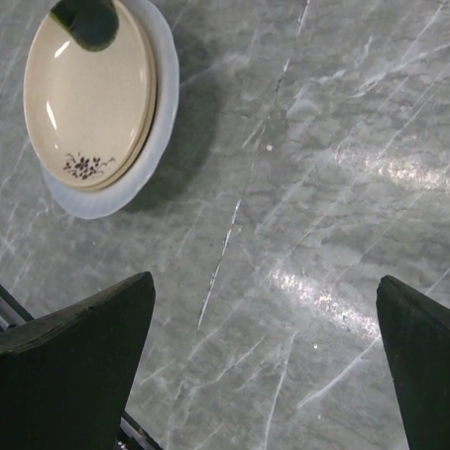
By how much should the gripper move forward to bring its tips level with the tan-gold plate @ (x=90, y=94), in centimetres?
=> Roughly 21.5 cm
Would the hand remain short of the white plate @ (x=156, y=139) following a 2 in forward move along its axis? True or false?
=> True
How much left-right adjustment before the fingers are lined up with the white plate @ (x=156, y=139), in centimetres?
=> Left 8.2 cm
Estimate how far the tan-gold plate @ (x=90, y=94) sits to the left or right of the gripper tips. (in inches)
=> Left 5.9 in
